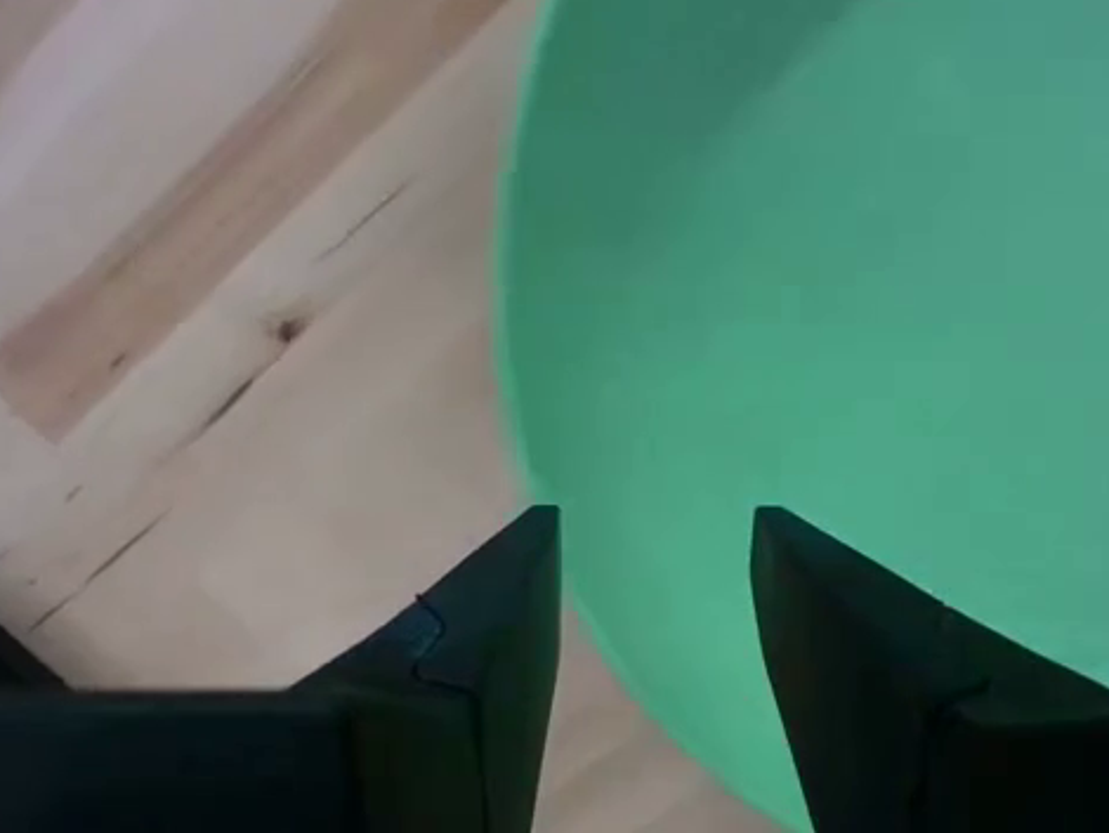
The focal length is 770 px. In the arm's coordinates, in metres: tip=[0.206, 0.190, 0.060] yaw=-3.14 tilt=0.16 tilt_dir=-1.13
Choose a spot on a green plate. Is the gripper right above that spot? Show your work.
Green plate: pixel (926, 241)
Spot straight below the gripper: (664, 454)
Gap right in the picture ≈ 0.052 m
Gap up in the picture ≈ 0.043 m
Picture right, in the arm's axes = (cos(yaw), sin(yaw)) = (cos(-3.14), sin(-3.14)) = (-1.000, -0.002)
Picture up, in the arm's axes = (-sin(yaw), cos(yaw)) = (0.002, -1.000)
Move = gap right × picture right + gap up × picture up = 0.052 × (-1.000, -0.002) + 0.043 × (0.002, -1.000) = (-0.052, -0.043) m
Goal = tip + move = (0.206, 0.190) + (-0.052, -0.043) = (0.154, 0.147) m
Distance to move = √((-0.052)² + (-0.043)²) = 0.067 m
Lined up (within 0.02 m)? 0.067 ≥ 0.02, so no
